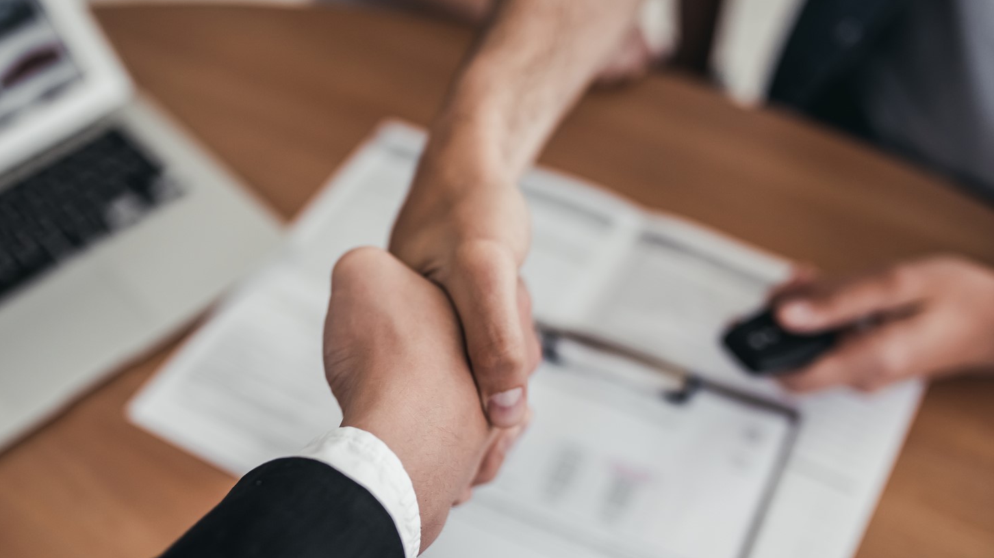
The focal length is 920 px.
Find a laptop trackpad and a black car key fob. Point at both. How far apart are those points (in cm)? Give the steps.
Laptop trackpad: at (57, 336), depth ≈ 56.5 cm
Black car key fob: at (775, 345), depth ≈ 52.8 cm
Difference in the image plane ≈ 42.5 cm
Depth difference = 56.5 - 52.8 = 3.7 cm
Total distance = √(difference in the image plane² + depth difference²) = √(42.5² + 3.7²) = 42.7 cm
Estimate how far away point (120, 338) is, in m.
0.57
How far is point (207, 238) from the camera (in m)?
0.61
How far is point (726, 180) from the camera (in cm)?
65.0
